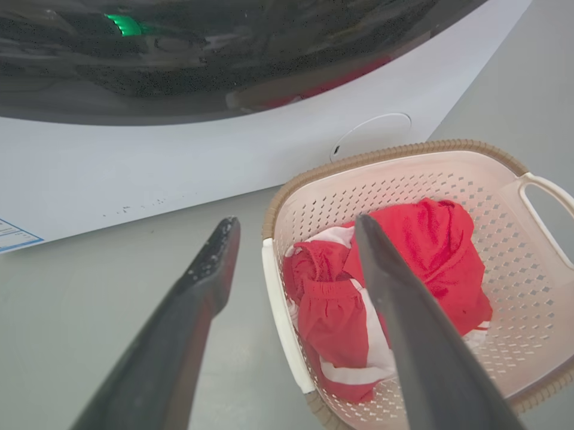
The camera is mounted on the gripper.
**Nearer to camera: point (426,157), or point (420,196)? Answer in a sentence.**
Between point (426,157) and point (420,196), the lens is nearest to point (426,157).

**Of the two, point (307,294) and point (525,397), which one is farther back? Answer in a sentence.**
Between point (307,294) and point (525,397), the object deeper in the scene is point (307,294).

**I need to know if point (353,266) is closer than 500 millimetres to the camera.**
Yes

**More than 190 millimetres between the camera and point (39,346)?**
Yes

